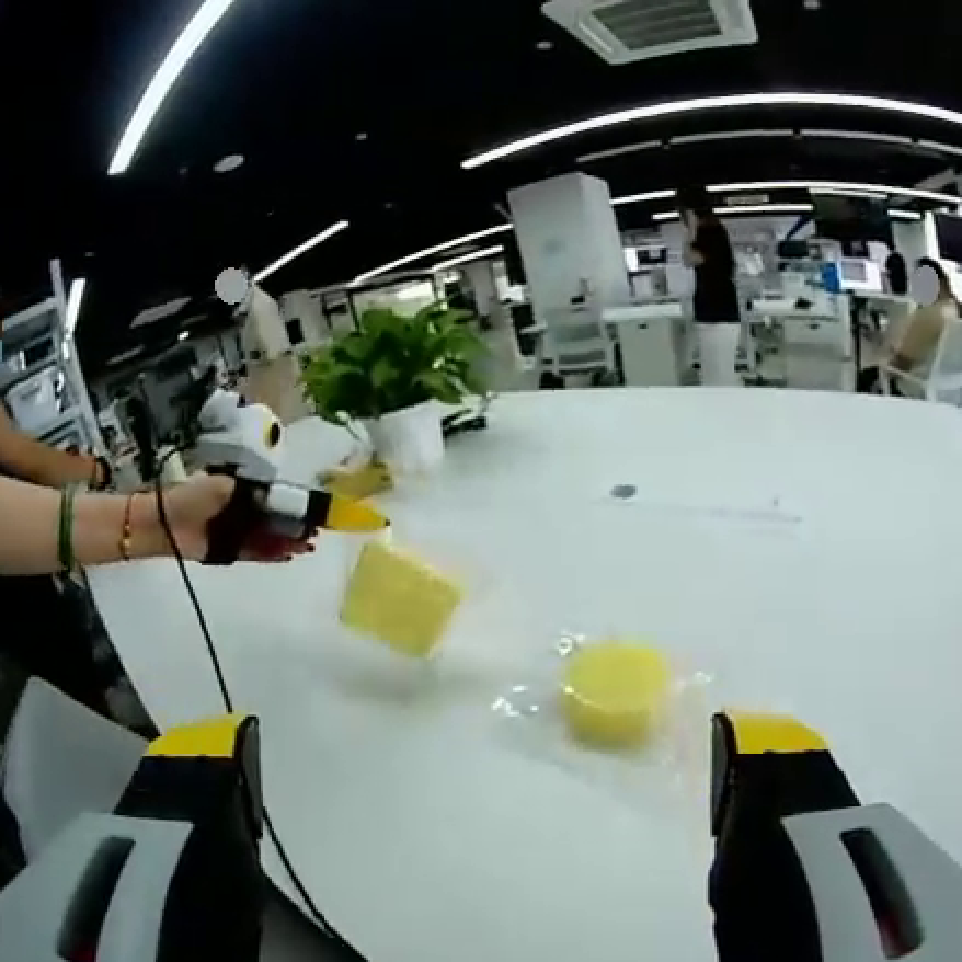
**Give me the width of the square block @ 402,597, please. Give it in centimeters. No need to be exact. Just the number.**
9

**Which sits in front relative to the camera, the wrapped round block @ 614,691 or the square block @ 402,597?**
wrapped round block

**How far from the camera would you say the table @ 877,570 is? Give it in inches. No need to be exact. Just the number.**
13

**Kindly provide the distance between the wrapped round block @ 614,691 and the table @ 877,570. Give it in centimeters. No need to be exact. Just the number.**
32

